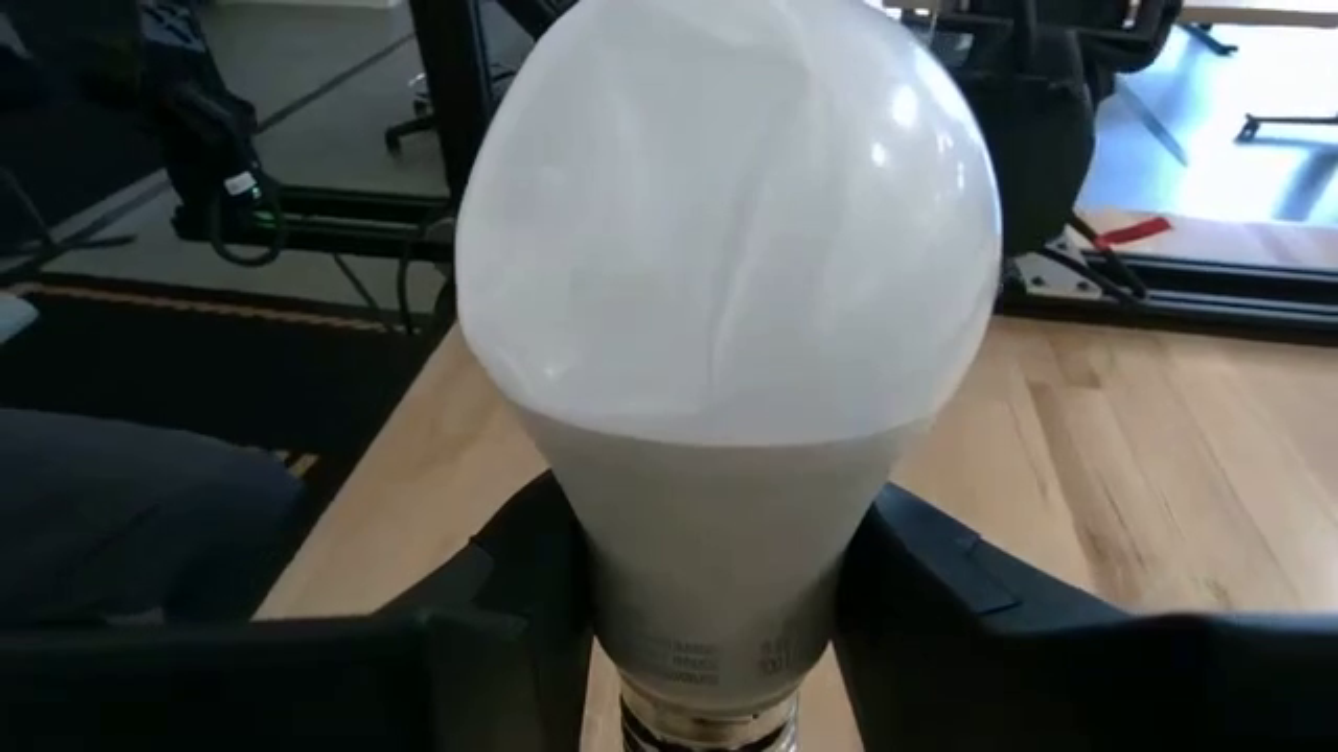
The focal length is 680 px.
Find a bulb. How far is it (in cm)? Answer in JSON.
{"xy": [726, 241], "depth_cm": 6.3}
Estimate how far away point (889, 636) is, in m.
0.07
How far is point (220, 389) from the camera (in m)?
1.53
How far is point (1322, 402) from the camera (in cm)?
42.0
